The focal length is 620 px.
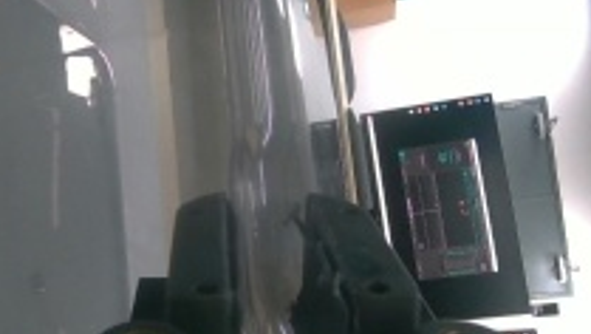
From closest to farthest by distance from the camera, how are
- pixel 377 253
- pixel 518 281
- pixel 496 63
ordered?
pixel 377 253 < pixel 518 281 < pixel 496 63

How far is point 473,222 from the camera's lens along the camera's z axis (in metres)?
1.725

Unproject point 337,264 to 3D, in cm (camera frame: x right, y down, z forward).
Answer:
(0.5, 1.3, 8.4)

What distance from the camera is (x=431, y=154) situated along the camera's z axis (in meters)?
1.777

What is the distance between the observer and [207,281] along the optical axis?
0.255ft

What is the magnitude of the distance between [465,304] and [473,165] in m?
0.376

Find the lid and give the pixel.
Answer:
(258, 83)

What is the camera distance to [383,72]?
4210 millimetres

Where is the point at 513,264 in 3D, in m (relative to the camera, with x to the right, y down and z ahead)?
(0.565, 0.260, 1.690)

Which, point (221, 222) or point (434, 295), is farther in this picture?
point (434, 295)

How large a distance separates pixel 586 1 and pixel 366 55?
135.1cm

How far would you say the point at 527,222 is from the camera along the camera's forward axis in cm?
392.3

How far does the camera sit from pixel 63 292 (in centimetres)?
22.6

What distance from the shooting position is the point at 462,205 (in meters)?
1.740

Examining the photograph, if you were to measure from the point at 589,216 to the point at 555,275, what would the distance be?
0.425 meters

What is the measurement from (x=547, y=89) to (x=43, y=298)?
13.859ft

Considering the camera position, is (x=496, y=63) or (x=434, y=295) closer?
(x=434, y=295)

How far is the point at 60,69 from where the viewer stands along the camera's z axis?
9.92 inches
